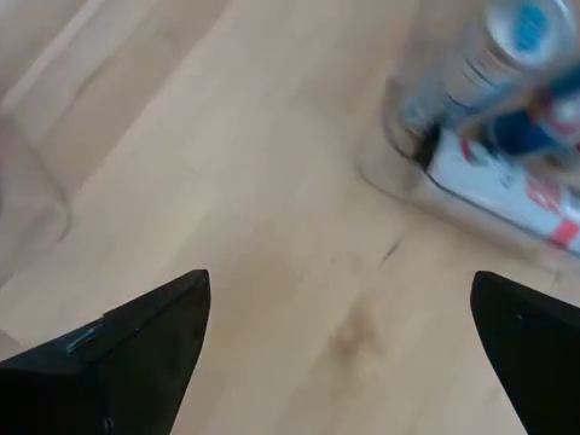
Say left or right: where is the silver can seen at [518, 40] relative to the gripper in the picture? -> right
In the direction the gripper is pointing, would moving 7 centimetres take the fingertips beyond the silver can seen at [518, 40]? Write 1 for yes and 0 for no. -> 0
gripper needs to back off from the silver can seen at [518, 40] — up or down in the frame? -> down
